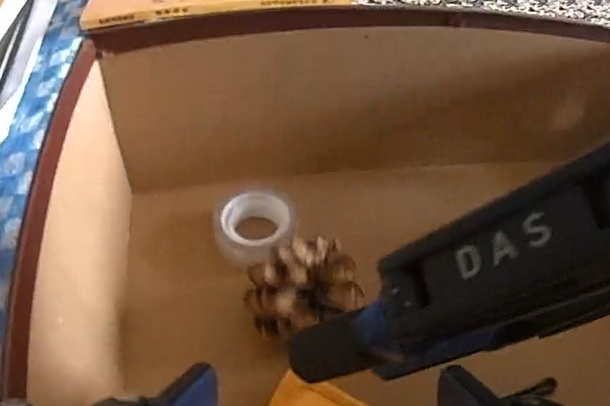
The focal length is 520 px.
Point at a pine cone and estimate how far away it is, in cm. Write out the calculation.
Location: (306, 283)
Opposite edges: (246, 305), (352, 260)
Size in the image = √((352 − 246)² + (305 − 260)²) = 115 px
Physical size ≈ 5.0 cm
Distance = focal length × physical size / size in the image = 520 × 5.0 / 115 = 22.6 cm
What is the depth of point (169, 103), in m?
0.236
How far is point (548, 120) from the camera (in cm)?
29.4
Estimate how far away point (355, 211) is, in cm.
28.4
